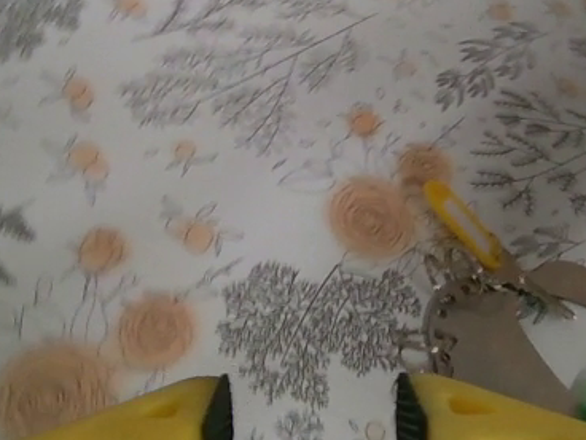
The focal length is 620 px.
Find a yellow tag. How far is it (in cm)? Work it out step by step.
Location: (465, 225)
Endpoints: (425, 183), (500, 263)
Span in the image = √((500 − 425)² + (263 − 183)²) = 110 px
Real span ≈ 4.9 cm
Depth = focal length × real span ÷ span in the image = 620 × 4.9 ÷ 110 = 27.6 cm
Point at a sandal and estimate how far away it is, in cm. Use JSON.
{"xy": [505, 343], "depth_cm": 26.0}
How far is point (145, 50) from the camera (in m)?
0.302
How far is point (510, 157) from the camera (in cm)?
32.0
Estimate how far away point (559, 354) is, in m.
0.266
